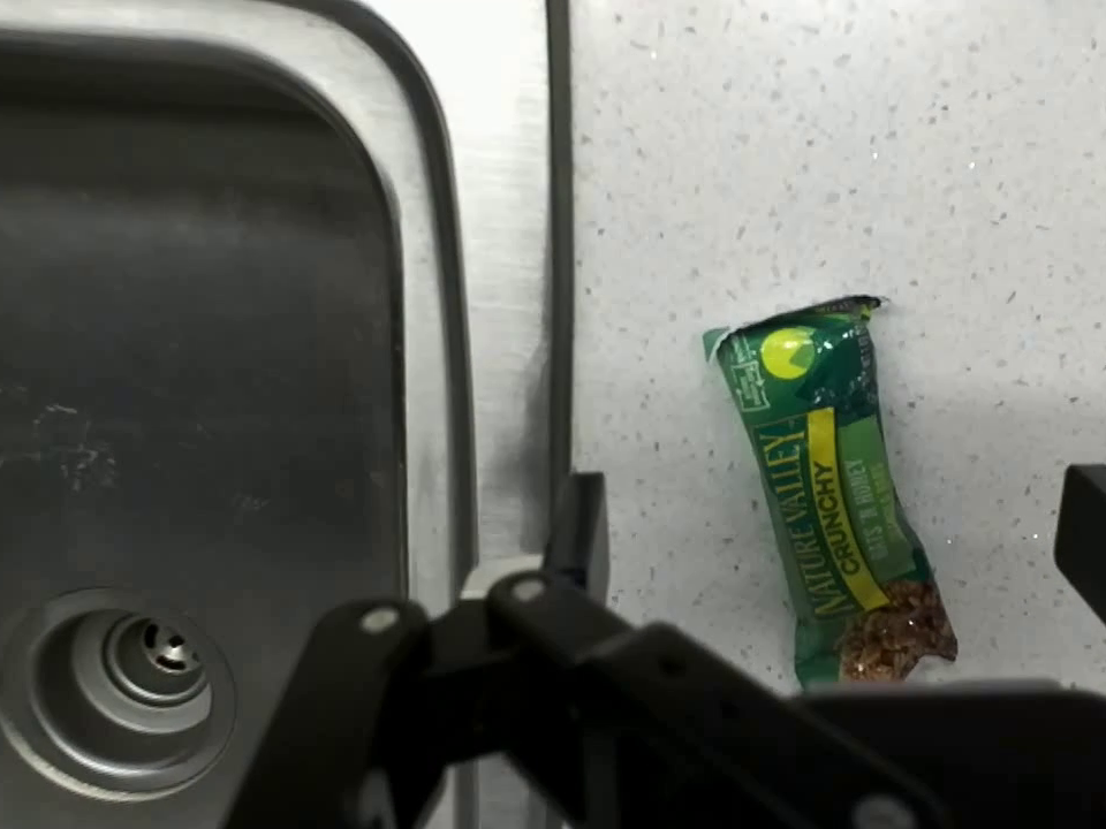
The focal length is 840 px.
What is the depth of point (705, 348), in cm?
25.1
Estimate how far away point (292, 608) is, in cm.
40.4
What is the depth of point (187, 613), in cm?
40.6
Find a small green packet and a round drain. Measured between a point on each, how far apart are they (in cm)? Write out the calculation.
Small green packet: at (797, 358), depth ≈ 23.0 cm
Round drain: at (116, 698), depth ≈ 44.5 cm
Offset in the image plane ≈ 36.9 cm
Depth offset = 44.5 - 23.0 = 21.5 cm
Distance = sqrt(offset in the image plane^2 + depth offset^2) = sqrt(36.9^2 + 21.5^2) = 42.7 cm
